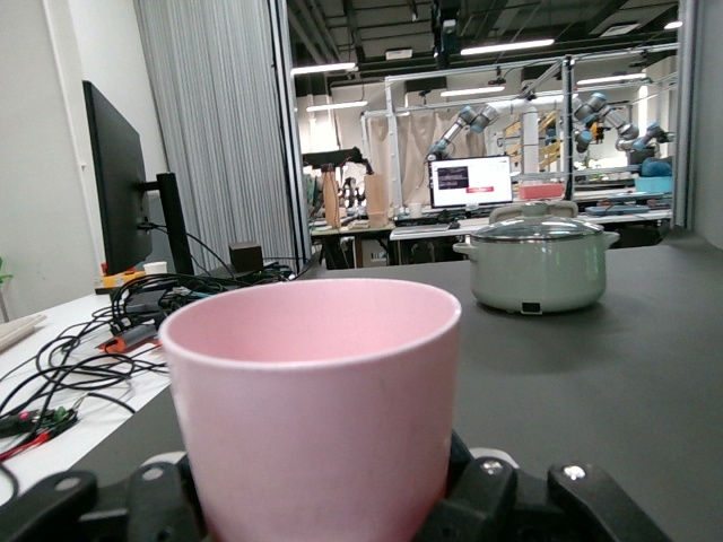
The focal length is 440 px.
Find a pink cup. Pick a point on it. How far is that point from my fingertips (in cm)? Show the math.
Where the fingertips would meet: at (337, 441), depth ≈ 16.4 cm
Pink cup: at (312, 386), depth ≈ 7.6 cm
Forward = object depth - fingertip depth = 7.6 - 16.4 = -8.8 cm
Right of the fingertips ≈ 0.1 cm
Down from the fingertips ≈ -4.3 cm
Straight-line distance = √(forward² + right² + down²) = √((-8.8)² + 0.1² + (-4.3)²) = 9.8 cm
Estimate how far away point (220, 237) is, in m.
2.618
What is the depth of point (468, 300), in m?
0.907
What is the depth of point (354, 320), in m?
0.141
